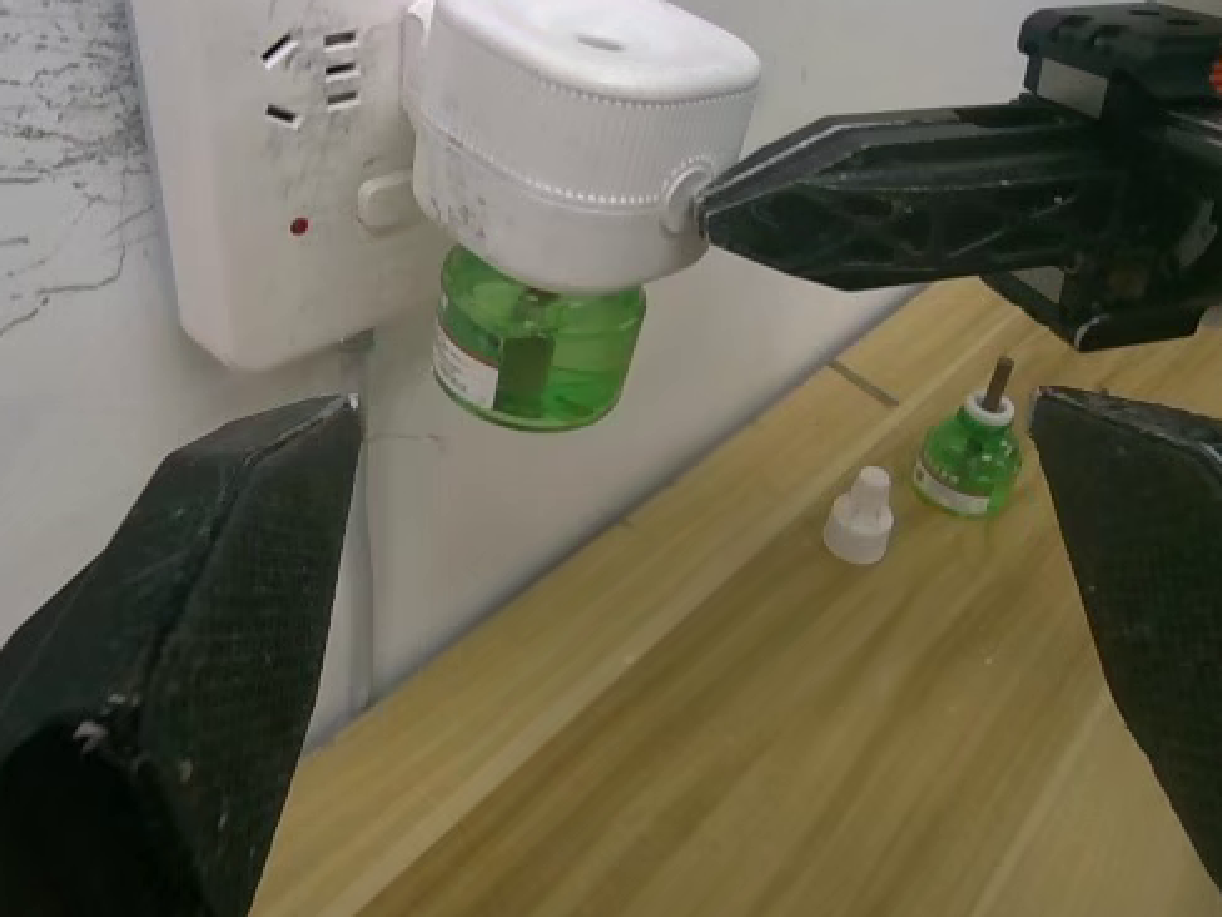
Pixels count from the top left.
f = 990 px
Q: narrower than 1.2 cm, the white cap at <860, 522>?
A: no
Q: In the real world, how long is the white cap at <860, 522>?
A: approximately 40 mm
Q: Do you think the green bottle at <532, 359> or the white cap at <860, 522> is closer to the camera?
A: the green bottle
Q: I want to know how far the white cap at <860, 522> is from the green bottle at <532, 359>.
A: approximately 273 mm
